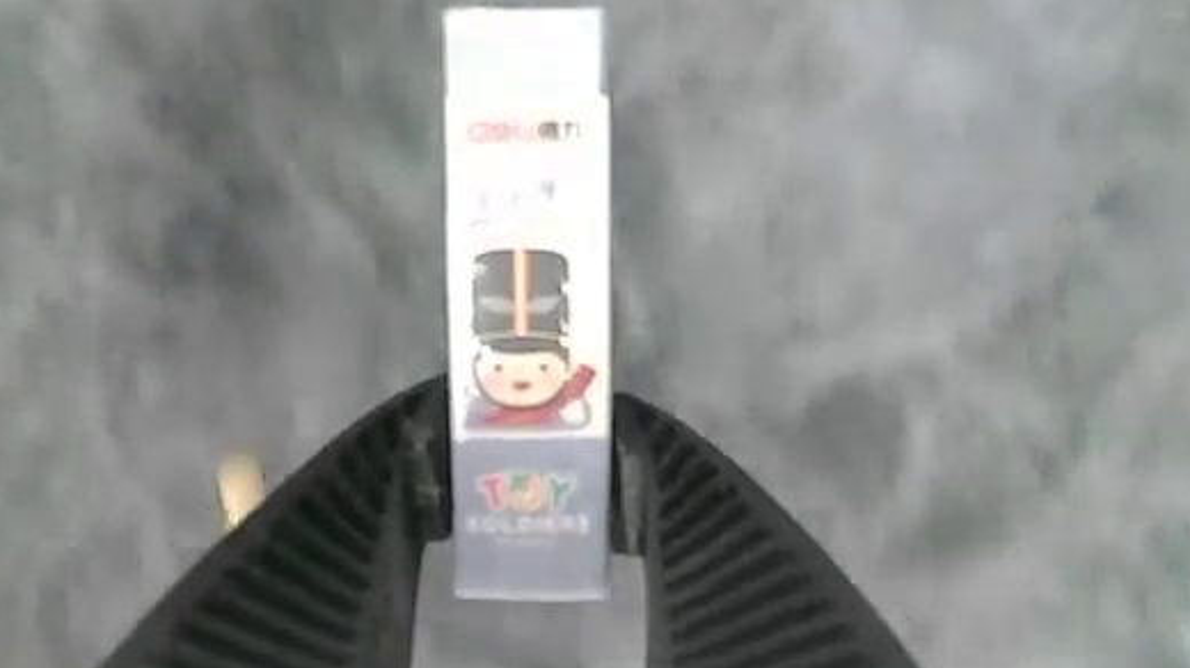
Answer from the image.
Input: What's the actual width across the eraser?
Output: Approx. 0.018 metres.
Input: What size is the eraser along its longest edge?
Output: Approx. 0.067 metres.
Input: Find the distance between the eraser and the camera.
Output: Approx. 0.112 metres.
